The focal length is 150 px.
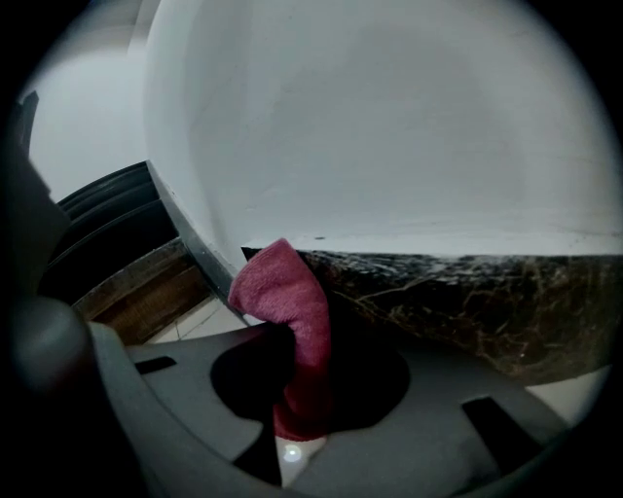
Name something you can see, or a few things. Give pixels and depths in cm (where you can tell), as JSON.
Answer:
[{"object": "baseboard", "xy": [467, 302]}, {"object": "cloth", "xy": [289, 309], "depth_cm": 8.4}]

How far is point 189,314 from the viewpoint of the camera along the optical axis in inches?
9.55

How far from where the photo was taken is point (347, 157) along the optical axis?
6.7 cm

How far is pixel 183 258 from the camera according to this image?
262 millimetres

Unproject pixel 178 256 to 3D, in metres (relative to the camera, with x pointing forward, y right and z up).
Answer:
(0.254, -0.289, -0.030)

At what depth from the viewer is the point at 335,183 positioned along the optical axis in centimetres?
7.6

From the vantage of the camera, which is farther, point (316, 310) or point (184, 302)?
point (184, 302)

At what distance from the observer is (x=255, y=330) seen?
0.240 feet

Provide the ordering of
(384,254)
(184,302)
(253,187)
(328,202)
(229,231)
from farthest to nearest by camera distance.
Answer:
(184,302) > (229,231) > (253,187) > (328,202) > (384,254)

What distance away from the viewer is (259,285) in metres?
0.091

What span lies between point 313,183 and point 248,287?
0.079 m

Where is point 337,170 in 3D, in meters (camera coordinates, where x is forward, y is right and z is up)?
(0.073, 0.014, 0.038)

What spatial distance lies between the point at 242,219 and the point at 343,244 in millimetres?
112

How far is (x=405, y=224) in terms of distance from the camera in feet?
0.209

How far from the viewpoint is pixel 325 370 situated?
3.09 inches

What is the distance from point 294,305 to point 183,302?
0.335m

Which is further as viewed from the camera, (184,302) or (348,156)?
(184,302)
